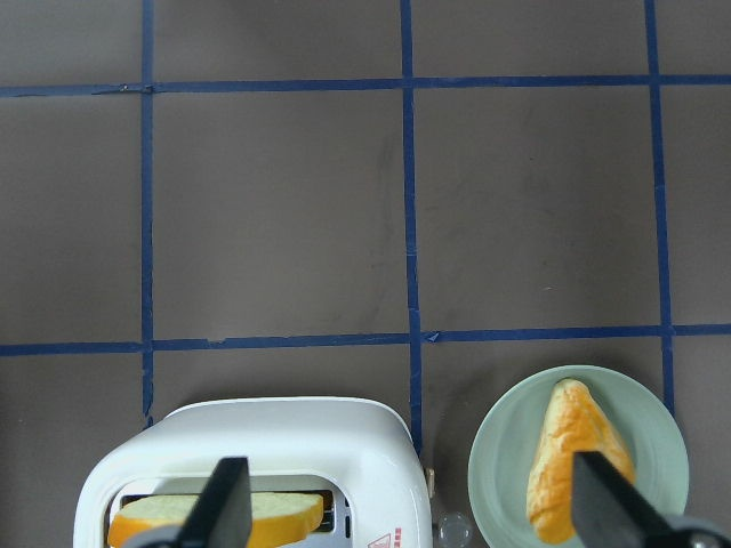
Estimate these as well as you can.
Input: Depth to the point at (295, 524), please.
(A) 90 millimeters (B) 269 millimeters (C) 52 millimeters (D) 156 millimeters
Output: B
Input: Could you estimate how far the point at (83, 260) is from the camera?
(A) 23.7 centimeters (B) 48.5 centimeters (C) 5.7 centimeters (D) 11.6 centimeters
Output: B
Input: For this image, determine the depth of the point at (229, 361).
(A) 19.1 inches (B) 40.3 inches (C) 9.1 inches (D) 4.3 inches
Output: A
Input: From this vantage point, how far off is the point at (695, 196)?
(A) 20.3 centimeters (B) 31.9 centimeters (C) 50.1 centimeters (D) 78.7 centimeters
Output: C
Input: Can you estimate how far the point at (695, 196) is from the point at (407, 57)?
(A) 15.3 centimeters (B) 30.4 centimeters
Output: B
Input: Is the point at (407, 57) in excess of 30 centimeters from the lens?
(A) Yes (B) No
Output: A
